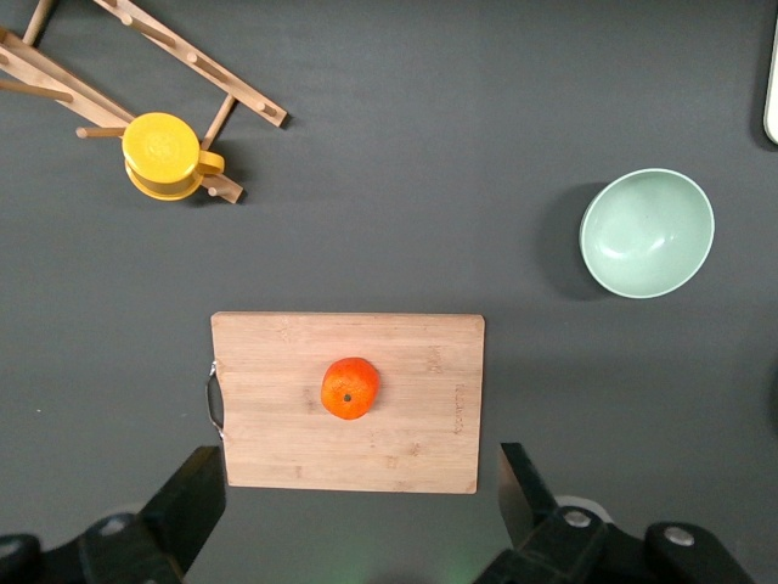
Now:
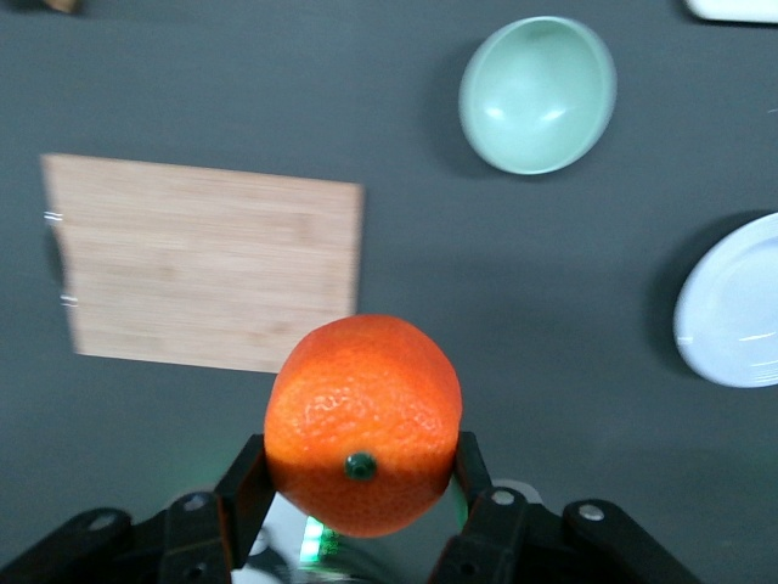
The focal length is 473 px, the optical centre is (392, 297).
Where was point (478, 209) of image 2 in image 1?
[592, 328]
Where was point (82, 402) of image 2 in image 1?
[227, 529]
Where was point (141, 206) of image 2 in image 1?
[290, 351]
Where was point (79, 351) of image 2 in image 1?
[232, 482]
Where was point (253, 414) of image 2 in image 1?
[389, 530]
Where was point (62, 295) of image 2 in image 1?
[220, 434]
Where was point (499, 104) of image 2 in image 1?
[607, 240]
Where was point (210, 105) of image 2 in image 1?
[350, 261]
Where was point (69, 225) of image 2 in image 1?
[227, 372]
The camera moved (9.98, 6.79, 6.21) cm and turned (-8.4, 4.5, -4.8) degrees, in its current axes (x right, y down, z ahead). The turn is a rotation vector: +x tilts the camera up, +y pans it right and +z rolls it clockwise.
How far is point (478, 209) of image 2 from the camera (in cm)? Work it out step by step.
In image 1: (592, 328)
Lens distortion: small
Without the rotation = (592, 328) rotated by (8.4, -4.5, 4.8) degrees = (549, 273)
Disparity in x = 549 - 478 = 71 px
Pixels from centre = 549 - 392 = 157 px
Depth = (focal length * move right - pixels from centre * move ahead) / disparity = (473 * 9.98 - 157 * 6.21) / 71 = (4720.54 - 974.97) / 71 = 3745.57 / 71 = 52.8 cm
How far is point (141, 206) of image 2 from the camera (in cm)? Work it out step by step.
In image 1: (290, 351)
Lens distortion: small
Without the rotation = (290, 351) rotated by (8.4, -4.5, 4.8) degrees = (250, 271)
Disparity in x = 250 - 141 = 109 px
Pixels from centre = 250 - 392 = -142 px
Depth = (focal length * move right - pixels from centre * move ahead) / disparity = (473 * 9.98 - (-142) * 6.21) / 109 = (4720.54 - (-881.82)) / 109 = 5602.36 / 109 = 51.4 cm
